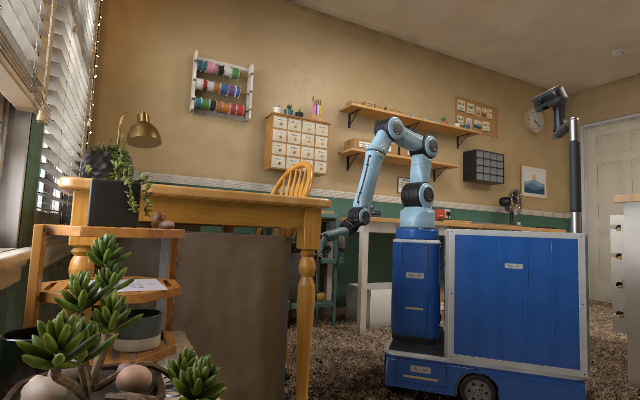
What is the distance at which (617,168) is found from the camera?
413.2 centimetres

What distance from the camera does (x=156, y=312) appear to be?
2.554 ft

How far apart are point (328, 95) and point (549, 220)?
3.05 meters

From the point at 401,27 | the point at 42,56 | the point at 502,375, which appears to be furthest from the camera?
the point at 401,27

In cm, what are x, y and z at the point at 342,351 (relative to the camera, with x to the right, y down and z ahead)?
(12.3, 82.8, 205.3)

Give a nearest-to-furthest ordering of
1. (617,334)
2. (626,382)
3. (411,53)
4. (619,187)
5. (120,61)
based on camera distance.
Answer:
(626,382) → (120,61) → (617,334) → (411,53) → (619,187)

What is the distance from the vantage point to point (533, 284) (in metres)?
1.38

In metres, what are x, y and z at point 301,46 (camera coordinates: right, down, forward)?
(-0.146, -1.214, 2.970)

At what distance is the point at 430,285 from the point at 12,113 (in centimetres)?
154.9

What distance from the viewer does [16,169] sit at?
0.94 m

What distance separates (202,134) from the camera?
2.58 metres

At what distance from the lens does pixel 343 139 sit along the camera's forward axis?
3.10m

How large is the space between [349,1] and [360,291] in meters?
2.19

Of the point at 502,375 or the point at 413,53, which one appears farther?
the point at 413,53

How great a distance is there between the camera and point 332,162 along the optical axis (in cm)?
303.7

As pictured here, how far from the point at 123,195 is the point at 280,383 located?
0.76m

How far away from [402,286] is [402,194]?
43.3 centimetres

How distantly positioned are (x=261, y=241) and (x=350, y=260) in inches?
78.57

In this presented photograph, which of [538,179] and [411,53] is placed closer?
[411,53]

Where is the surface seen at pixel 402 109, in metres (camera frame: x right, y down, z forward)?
(0.748, -0.821, 3.404)

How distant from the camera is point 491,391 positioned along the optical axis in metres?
1.41

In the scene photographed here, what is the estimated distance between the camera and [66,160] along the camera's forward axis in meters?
1.60

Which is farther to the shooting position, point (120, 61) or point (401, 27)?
point (401, 27)
